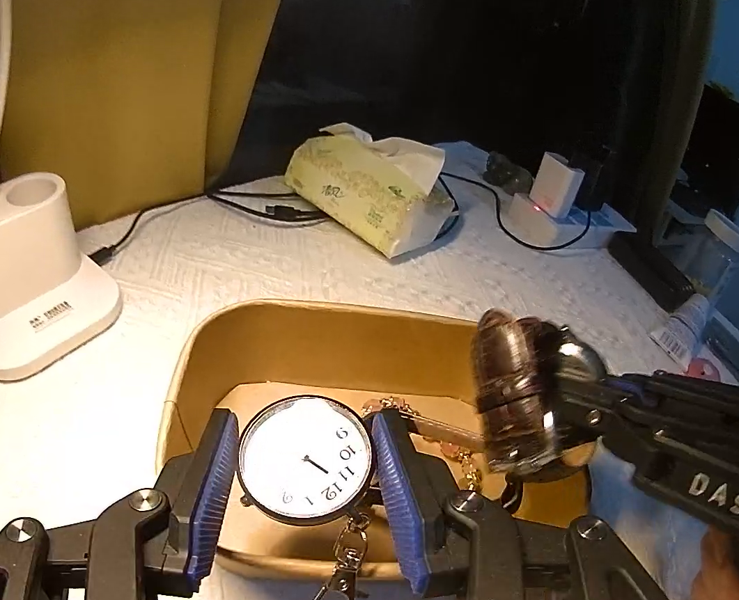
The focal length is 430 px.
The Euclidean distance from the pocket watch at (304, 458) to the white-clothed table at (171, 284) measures 19.3cm.
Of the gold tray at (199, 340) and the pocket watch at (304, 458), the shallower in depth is the pocket watch.
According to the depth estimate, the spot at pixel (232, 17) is 25.2cm from the camera.
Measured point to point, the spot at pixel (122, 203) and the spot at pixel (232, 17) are 17.0cm apart.
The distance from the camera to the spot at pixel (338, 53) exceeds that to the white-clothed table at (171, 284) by 15.7cm.
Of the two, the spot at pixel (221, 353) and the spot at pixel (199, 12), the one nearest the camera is the spot at pixel (221, 353).
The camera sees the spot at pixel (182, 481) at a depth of 7.9cm.
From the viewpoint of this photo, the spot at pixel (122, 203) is 29.4cm away.
